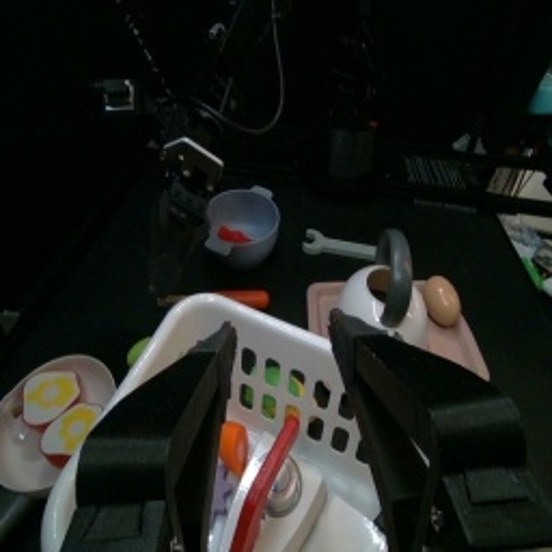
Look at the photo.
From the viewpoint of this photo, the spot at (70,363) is 37.7 centimeters away.
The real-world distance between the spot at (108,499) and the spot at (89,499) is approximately 0.4 centimeters.
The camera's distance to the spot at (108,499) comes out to 6.9 centimeters.
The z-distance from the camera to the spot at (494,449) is 7.1 centimeters.
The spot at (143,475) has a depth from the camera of 6.9 centimeters.
